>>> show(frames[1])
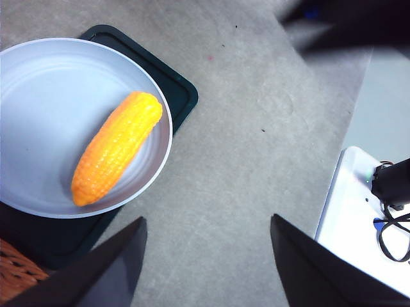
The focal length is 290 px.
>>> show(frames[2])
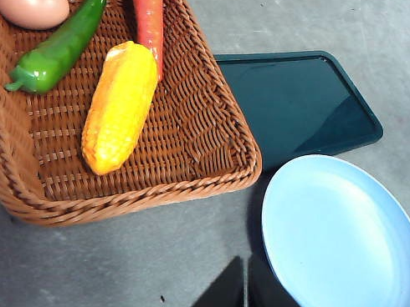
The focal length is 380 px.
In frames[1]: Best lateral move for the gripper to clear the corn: right.
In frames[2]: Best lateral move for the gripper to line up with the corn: left.
